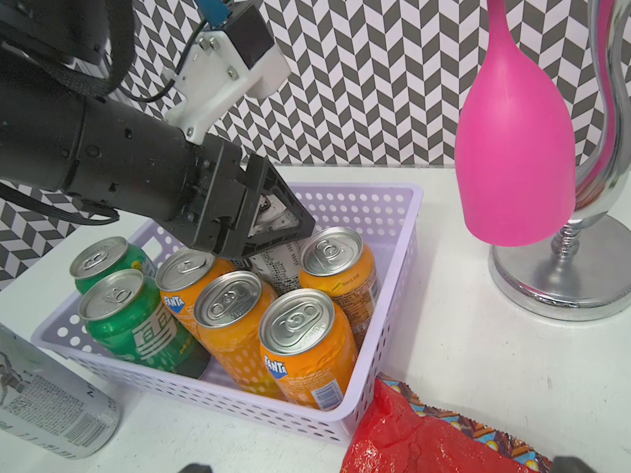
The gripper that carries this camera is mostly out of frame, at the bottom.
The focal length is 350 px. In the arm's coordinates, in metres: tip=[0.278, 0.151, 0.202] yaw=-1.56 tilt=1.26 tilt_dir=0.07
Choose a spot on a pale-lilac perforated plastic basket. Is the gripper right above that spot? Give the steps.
Pale-lilac perforated plastic basket: pixel (213, 395)
Going straight down, the gripper lands: below the picture
Error right in the picture ≈ -0.142 m
Error up in the picture ≈ 0.100 m
Picture right, in the arm's axes = (cos(yaw), sin(yaw)) = (cos(-1.56), sin(-1.56)) = (0.011, -1.000)
Picture up, in the arm's axes = (-sin(yaw), cos(yaw)) = (1.000, 0.011)
Move = error right × picture right + error up × picture up = -0.142 × (0.011, -1.000) + 0.100 × (1.000, 0.011) = (0.098, 0.143) m
Goal = tip + move = (0.278, 0.151) + (0.098, 0.143) = (0.376, 0.294) m
Distance to move = √(0.098² + 0.143²) = 0.173 m
Lined up (within 0.02 m)? 0.173 ≥ 0.02, so no
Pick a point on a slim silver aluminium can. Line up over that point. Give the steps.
Slim silver aluminium can: pixel (281, 267)
Going straight down, the gripper lands: below the picture
Error right in the picture ≈ -0.086 m
Error up in the picture ≈ 0.188 m
Picture right, in the arm's axes = (cos(yaw), sin(yaw)) = (cos(-1.56), sin(-1.56)) = (0.011, -1.000)
Picture up, in the arm's axes = (-sin(yaw), cos(yaw)) = (1.000, 0.011)
Move = error right × picture right + error up × picture up = -0.086 × (0.011, -1.000) + 0.188 × (1.000, 0.011) = (0.187, 0.088) m
Goal = tip + move = (0.278, 0.151) + (0.187, 0.088) = (0.465, 0.239) m
Distance to move = √(0.187² + 0.088²) = 0.207 m
Lined up before the move (within 0.02 m)? 0.207 ≥ 0.02, so no
